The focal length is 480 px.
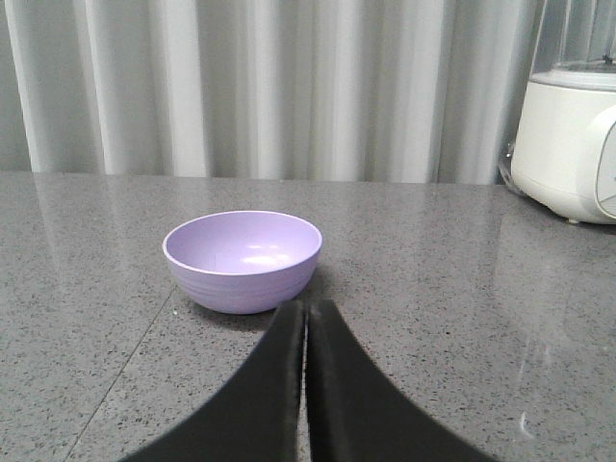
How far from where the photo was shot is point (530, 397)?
1.019ft

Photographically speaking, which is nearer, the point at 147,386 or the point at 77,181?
the point at 147,386

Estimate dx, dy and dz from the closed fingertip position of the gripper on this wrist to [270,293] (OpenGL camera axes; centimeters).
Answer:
(-2.8, -2.8, -23.8)

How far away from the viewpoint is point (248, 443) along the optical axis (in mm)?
61

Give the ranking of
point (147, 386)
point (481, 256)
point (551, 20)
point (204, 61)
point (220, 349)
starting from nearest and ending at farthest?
point (147, 386) → point (220, 349) → point (481, 256) → point (551, 20) → point (204, 61)

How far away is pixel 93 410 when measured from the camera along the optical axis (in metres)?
0.297

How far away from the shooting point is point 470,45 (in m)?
0.731

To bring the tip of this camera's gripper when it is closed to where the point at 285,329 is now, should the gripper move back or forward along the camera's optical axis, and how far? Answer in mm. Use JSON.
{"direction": "back", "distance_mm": 22}

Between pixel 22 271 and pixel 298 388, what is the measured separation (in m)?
0.478

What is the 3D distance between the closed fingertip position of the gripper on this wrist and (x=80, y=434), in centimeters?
22.9

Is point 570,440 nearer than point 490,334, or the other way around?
point 570,440

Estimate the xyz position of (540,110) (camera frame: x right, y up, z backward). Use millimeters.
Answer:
(294, 134, -609)

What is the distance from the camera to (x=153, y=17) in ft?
2.429

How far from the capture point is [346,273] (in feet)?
1.530

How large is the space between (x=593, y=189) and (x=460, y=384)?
0.345 meters

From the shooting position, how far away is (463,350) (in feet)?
1.171

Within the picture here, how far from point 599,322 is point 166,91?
66.3 centimetres

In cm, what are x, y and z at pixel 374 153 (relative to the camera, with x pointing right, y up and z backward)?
(11.1, 10.3, -79.1)

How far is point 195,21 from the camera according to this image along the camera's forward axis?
705 mm

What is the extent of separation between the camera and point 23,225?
0.582 m

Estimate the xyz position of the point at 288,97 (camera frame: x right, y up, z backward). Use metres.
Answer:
(-0.030, 0.186, -0.753)

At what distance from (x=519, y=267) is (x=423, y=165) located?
313mm

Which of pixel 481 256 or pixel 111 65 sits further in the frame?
pixel 111 65

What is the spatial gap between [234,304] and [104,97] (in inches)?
21.09

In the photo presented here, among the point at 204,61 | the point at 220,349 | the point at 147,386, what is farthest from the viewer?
the point at 204,61

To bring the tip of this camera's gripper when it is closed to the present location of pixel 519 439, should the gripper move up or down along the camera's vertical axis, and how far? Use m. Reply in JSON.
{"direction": "down", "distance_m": 0.100}

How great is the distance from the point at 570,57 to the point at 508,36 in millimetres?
94
